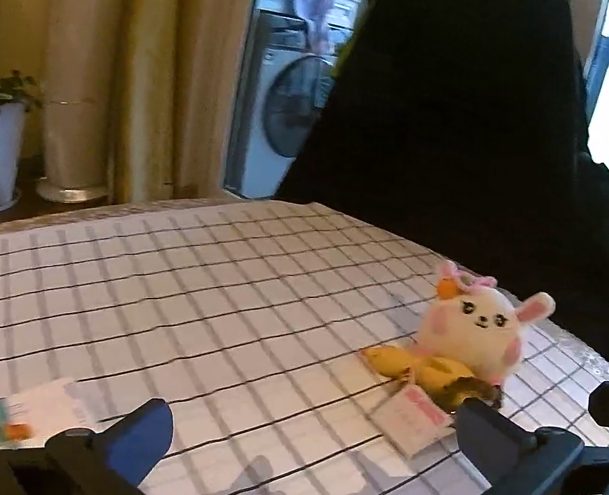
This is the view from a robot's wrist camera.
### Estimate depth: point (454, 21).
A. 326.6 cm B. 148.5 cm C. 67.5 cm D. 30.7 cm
C. 67.5 cm

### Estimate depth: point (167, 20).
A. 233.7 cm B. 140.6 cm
B. 140.6 cm

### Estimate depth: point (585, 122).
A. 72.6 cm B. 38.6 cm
A. 72.6 cm

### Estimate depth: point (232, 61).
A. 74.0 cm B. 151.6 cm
B. 151.6 cm

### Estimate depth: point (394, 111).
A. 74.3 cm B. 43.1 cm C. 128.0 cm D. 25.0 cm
A. 74.3 cm

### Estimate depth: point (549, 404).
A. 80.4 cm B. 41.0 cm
B. 41.0 cm

